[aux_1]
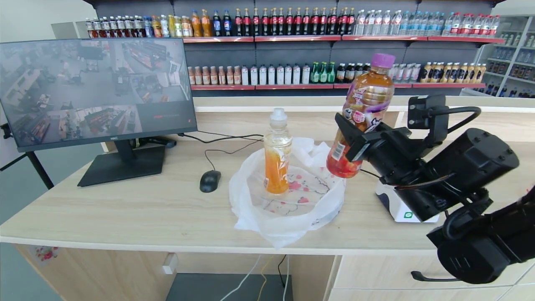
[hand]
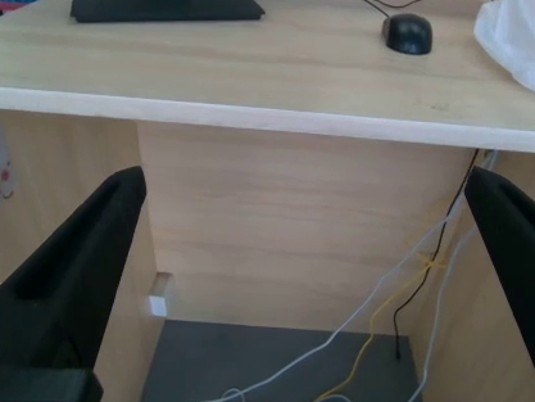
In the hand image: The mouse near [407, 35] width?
5.2 cm
